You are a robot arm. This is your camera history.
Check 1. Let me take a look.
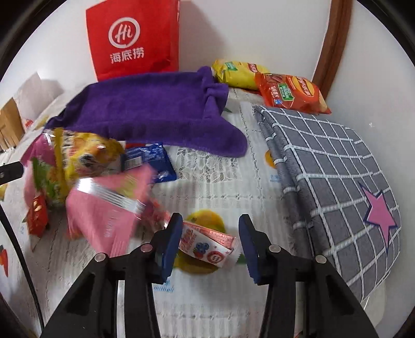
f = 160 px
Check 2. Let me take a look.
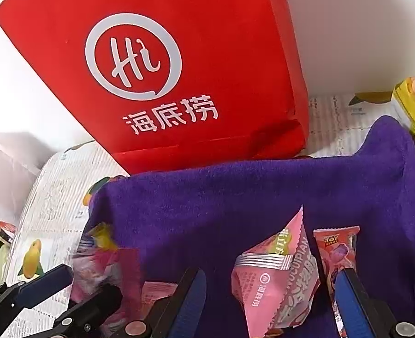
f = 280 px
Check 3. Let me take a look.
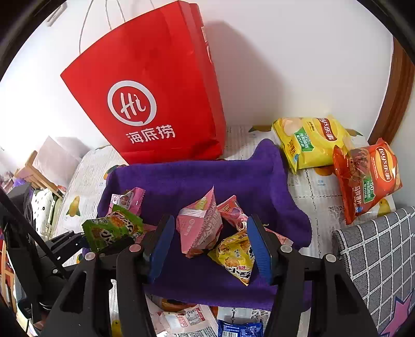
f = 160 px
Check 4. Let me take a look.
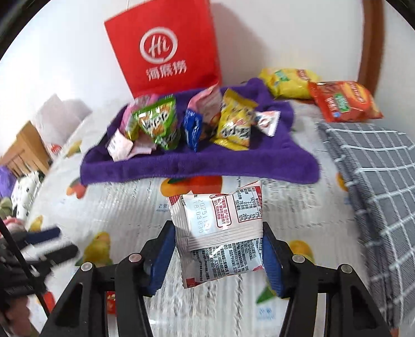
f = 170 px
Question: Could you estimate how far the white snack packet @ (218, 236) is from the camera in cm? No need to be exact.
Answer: 11 cm from the camera.

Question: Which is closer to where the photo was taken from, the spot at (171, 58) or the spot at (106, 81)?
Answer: The spot at (171, 58) is in front.

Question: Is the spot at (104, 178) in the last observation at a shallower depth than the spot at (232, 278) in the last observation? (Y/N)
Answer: N

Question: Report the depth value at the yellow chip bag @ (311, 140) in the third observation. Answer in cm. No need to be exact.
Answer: Around 23 cm.

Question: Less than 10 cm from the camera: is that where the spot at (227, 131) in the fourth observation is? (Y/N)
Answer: N

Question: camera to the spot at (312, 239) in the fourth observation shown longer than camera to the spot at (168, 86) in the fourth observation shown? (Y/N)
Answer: N

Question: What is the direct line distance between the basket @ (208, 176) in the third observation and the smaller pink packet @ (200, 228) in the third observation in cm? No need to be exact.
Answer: About 12 cm, straight-line.

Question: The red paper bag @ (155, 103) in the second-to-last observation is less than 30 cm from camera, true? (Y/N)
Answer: Y

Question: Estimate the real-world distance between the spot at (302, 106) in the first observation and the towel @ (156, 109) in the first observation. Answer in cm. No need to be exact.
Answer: The distance is about 30 cm.

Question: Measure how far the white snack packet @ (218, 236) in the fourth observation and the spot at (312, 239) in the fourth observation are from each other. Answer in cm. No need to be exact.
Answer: approx 12 cm

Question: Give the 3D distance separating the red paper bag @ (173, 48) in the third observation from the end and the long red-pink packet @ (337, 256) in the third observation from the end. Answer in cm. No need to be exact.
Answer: Around 19 cm.

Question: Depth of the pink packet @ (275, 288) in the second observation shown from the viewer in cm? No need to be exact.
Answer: Around 14 cm.

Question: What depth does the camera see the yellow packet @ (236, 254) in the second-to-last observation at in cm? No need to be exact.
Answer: Its depth is about 15 cm.

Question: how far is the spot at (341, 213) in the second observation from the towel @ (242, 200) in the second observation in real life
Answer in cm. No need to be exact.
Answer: Close to 9 cm.

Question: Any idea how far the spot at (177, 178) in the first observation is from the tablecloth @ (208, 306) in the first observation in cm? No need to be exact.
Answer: They're about 14 cm apart.

